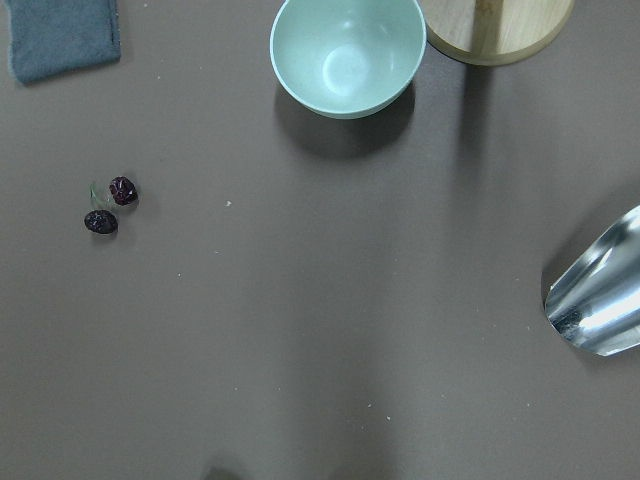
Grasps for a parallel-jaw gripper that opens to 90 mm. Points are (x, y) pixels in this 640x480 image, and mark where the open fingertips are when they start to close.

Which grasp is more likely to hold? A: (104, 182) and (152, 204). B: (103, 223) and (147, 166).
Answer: A

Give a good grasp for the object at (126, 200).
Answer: [[110, 199], [147, 185]]

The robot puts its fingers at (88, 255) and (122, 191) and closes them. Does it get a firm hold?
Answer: No

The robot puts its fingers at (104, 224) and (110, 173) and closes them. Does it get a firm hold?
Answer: No

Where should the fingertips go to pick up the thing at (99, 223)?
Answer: [[75, 213], [136, 233]]

